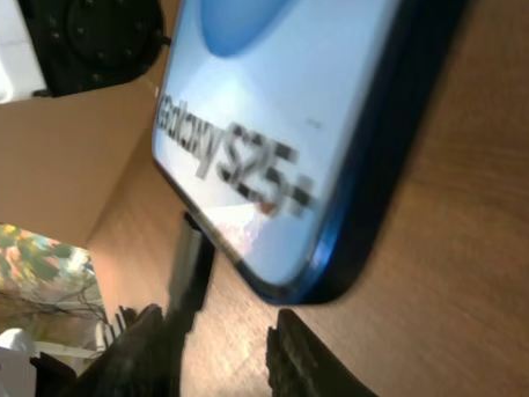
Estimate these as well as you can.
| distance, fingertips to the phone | 7.0 cm. |
